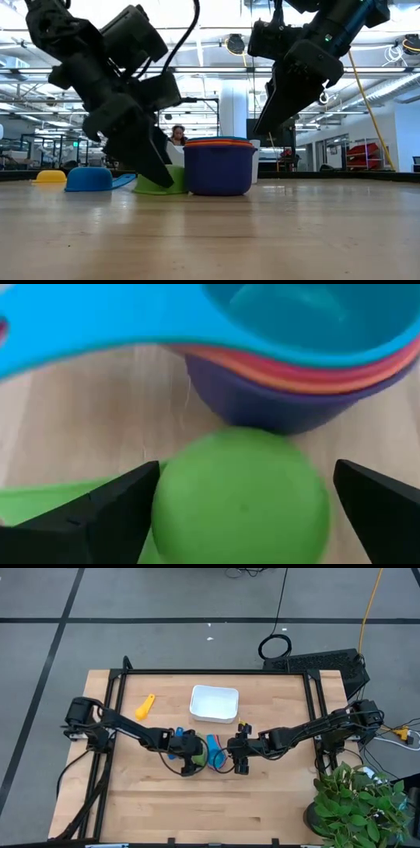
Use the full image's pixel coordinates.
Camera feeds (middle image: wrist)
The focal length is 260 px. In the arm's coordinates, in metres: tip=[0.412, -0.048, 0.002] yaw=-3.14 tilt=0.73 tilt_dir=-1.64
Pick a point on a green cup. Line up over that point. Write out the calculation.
Green cup: at (239, 500)
Where the gripper would land: (249, 476)
Gap right in the image: about -0.007 m
Gap up in the image: about -0.013 m
Image right, in the arm's axes = (cos(yaw), sin(yaw)) = (cos(-3.14), sin(-3.14)) = (-1.000, -0.002)
Image up, in the arm's axes = (-sin(yaw), cos(yaw)) = (0.002, -1.000)
Move = gap right * image right + gap up * image up = -0.007 * (-1.000, -0.002) + (-0.013) * (0.002, -1.000) = (0.007, 0.013) m
New position = tip + move = (0.412, -0.048) + (0.007, 0.013) = (0.419, -0.035) m
Distance to move = sqrt(0.007^2 + 0.013^2) = 0.015 m
Lined up to begin with (within 0.02 m)? 0.015 < 0.02, so yes
